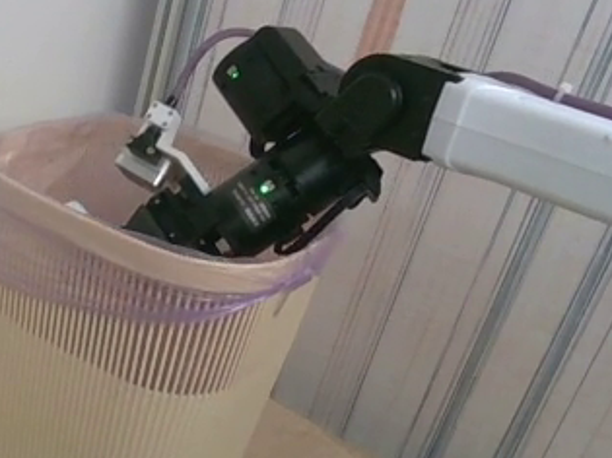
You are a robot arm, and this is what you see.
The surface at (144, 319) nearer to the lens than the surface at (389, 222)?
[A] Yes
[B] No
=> [A] Yes
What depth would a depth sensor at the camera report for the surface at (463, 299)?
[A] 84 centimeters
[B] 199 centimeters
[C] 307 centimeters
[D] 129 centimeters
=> [A] 84 centimeters
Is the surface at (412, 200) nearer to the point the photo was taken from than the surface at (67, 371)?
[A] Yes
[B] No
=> [B] No
